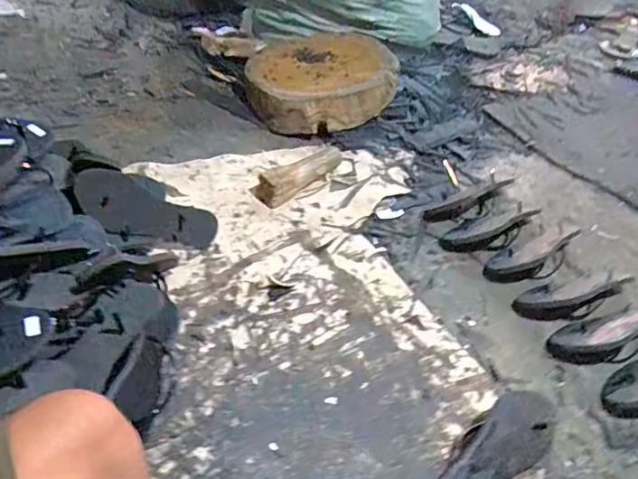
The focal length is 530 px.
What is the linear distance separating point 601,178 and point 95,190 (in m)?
1.106

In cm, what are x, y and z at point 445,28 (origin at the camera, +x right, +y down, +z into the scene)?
(44.2, -73.9, 185.5)

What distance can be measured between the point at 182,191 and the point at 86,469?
664 millimetres

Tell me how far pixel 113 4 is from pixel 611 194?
1.399 m

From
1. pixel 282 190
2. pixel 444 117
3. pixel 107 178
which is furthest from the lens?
pixel 444 117

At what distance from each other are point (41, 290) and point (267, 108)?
0.757m

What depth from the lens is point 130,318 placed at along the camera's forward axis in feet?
2.246

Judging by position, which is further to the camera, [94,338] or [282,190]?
[282,190]

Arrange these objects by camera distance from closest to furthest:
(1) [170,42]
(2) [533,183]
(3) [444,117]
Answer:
(2) [533,183] → (3) [444,117] → (1) [170,42]

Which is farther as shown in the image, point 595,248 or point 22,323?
point 595,248

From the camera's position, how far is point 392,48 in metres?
1.440

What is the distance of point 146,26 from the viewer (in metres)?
1.481

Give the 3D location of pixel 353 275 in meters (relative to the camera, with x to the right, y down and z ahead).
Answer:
(0.060, 0.062, 0.917)

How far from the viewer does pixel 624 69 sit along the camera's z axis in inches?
67.53

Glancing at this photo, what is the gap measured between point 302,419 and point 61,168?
0.521 metres

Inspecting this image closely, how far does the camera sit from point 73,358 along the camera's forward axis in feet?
2.032

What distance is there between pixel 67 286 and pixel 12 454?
0.282 m

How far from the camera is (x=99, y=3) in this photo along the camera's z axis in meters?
1.515

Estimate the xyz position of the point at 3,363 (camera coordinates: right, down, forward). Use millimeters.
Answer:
(-347, 137, 582)

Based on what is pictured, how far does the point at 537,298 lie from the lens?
0.937m

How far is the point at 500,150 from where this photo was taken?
129.9cm

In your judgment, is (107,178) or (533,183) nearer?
(107,178)

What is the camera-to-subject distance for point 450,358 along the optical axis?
32.21 inches
